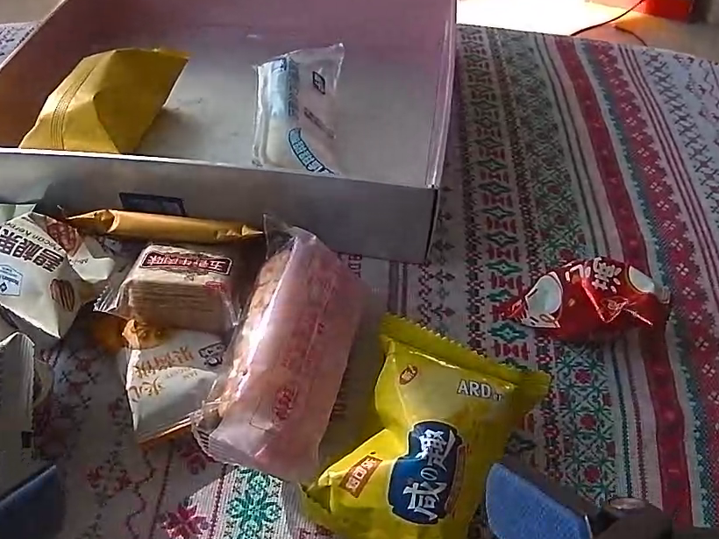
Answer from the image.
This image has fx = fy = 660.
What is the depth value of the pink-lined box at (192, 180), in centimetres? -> 26.5
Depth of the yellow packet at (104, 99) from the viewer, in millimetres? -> 299
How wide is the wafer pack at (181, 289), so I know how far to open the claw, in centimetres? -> 3.3
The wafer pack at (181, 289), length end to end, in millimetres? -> 47
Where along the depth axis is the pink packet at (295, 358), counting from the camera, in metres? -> 0.215
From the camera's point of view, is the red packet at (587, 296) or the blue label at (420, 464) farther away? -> red packet
